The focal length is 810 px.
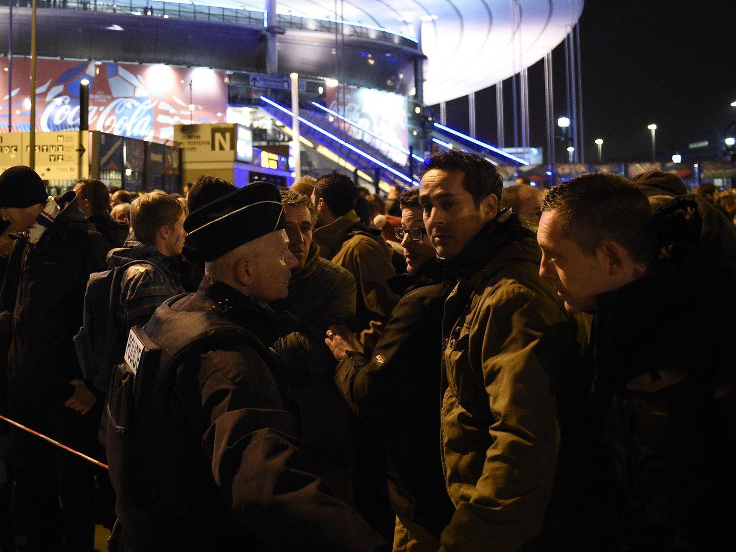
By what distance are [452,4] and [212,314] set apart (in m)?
72.0

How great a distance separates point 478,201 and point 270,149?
105ft

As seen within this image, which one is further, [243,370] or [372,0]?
[372,0]

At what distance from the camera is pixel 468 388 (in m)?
2.48

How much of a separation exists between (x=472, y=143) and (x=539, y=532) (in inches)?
2952

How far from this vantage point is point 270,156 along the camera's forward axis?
2155 cm

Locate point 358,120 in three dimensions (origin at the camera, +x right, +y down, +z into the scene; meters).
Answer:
(-0.72, -11.75, 61.54)

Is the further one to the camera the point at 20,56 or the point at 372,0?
the point at 372,0

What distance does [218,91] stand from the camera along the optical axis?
176 feet

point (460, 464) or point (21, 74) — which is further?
point (21, 74)

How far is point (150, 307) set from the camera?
389 cm

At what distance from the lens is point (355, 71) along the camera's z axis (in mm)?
64721

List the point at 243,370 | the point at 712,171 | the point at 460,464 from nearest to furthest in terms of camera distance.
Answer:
1. the point at 243,370
2. the point at 460,464
3. the point at 712,171

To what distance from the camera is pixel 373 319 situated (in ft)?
15.1

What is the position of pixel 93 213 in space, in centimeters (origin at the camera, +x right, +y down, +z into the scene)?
(-198, -45, 576)

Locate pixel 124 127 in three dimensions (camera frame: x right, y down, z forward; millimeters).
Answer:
(-15173, -9289, 49949)

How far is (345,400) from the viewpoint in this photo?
349 centimetres

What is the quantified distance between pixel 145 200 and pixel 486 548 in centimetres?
282

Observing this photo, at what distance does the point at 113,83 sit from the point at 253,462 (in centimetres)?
5266

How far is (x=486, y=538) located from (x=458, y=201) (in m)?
1.20

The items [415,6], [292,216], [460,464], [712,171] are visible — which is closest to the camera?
[460,464]

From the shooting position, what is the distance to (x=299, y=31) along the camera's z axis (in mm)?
59322

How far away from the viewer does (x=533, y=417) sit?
224 centimetres
